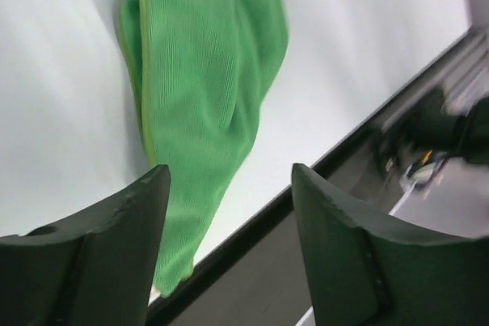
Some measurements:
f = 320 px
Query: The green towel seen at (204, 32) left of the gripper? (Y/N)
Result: Y
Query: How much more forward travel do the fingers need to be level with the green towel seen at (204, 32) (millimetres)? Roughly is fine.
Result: 162
